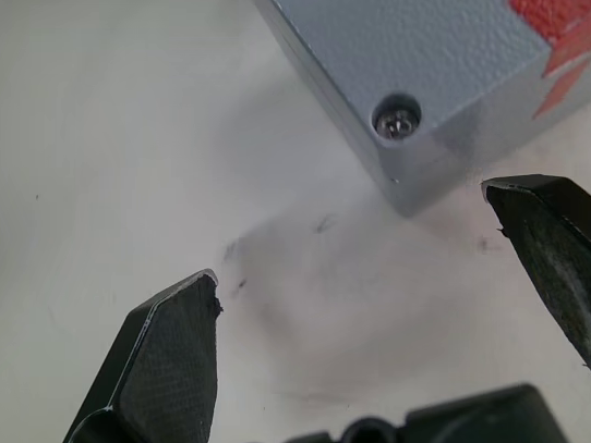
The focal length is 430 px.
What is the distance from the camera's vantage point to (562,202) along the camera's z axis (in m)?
0.073

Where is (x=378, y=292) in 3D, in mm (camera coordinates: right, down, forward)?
(22, 19, 112)

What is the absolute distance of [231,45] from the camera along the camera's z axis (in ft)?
0.446

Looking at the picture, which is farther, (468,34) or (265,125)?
(265,125)

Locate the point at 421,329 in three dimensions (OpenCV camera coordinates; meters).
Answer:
(0.032, 0.028, 0.108)

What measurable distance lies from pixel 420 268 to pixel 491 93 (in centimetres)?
5.6

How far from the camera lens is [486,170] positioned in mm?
109

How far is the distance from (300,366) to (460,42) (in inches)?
3.30

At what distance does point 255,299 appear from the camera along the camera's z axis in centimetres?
11.6

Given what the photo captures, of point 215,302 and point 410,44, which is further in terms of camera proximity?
point 215,302

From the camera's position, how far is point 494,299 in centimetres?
10.5

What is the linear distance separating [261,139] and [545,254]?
8.2 cm

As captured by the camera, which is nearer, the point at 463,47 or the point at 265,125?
the point at 463,47

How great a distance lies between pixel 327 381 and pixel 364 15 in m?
0.085

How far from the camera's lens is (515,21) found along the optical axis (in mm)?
64

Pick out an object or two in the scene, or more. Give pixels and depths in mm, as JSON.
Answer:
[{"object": "screw", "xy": [398, 123], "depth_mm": 68}]

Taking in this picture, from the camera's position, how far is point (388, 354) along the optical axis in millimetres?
108

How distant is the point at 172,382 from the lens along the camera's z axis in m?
0.078
